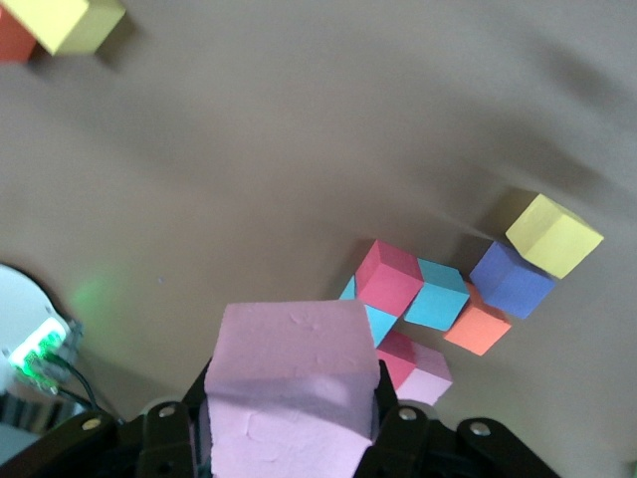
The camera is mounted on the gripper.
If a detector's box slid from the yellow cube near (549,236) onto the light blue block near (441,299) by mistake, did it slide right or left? left
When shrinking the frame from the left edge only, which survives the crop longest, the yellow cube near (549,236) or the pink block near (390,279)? the yellow cube
